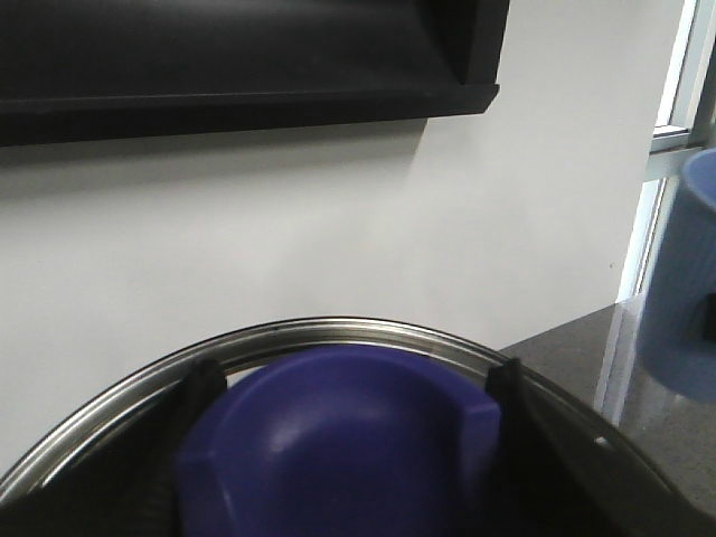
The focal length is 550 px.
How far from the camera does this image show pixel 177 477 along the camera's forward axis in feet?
0.200

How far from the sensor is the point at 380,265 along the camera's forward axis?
0.533m

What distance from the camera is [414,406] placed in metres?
0.082

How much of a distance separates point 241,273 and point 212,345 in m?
0.296

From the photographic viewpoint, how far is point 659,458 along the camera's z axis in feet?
1.755

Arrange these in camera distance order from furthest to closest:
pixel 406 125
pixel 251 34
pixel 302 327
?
1. pixel 406 125
2. pixel 251 34
3. pixel 302 327

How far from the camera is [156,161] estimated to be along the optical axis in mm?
373

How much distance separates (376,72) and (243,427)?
34.6 cm

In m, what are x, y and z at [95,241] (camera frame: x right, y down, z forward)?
(-0.174, -0.003, 0.368)

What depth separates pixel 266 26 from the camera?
1.109ft

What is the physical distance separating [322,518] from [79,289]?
351 mm

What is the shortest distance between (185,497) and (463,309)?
59.0cm

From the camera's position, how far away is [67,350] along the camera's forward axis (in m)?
0.383

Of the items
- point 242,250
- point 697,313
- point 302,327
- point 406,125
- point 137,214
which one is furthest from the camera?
point 406,125

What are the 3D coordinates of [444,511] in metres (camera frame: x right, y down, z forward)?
(0.012, 0.036, 0.075)

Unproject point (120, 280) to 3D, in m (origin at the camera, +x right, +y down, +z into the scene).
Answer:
(-0.166, 0.024, 0.387)

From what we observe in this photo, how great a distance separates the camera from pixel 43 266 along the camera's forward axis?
35.5 cm

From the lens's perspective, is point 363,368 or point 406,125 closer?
point 363,368

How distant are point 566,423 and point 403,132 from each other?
44.2 cm

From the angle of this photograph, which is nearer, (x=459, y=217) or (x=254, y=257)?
(x=254, y=257)

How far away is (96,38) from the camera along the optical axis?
0.288m

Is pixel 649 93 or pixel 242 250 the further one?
pixel 649 93
